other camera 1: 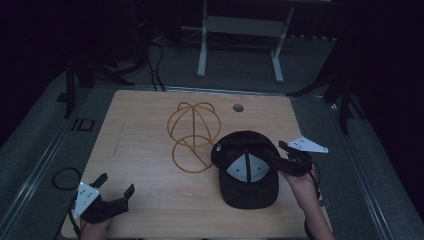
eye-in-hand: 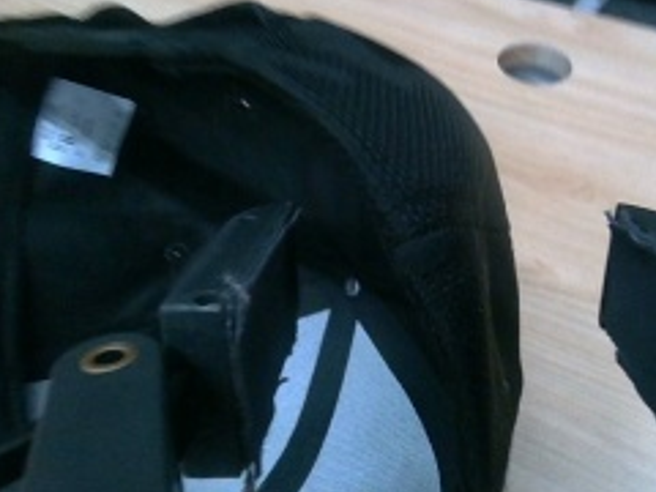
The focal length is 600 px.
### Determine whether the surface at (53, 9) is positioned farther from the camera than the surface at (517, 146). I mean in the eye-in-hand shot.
yep

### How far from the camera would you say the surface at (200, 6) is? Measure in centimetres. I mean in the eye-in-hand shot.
45.4

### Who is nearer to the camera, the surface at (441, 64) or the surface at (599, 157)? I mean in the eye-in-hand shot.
surface at (599, 157)

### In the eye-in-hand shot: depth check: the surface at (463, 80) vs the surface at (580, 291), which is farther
surface at (463, 80)

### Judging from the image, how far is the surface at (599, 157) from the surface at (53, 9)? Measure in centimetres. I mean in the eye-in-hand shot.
40.6

